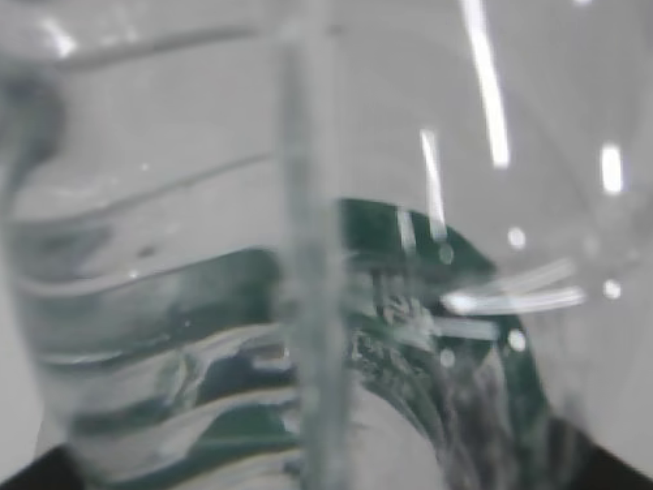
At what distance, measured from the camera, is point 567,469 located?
0.263 feet

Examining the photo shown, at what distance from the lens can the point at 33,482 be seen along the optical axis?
7.5 centimetres

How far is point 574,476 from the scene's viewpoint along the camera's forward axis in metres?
0.08

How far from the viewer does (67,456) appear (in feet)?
0.27

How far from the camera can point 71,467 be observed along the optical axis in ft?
0.26
